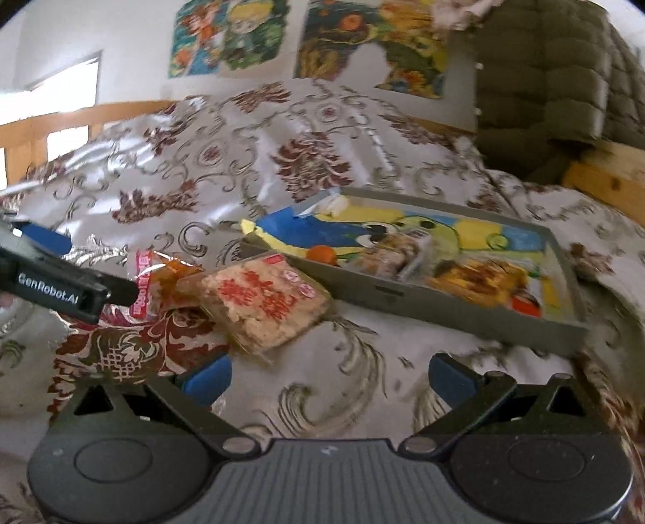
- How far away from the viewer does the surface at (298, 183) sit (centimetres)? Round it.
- ~53 cm.
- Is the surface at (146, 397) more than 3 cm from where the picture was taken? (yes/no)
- Yes.
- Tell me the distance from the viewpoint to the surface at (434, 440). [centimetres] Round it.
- ~5 cm.
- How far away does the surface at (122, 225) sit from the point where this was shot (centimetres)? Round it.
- ~33 cm.
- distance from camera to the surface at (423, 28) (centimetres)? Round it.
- ~83 cm.
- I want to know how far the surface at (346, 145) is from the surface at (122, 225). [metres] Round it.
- ~0.44 m.
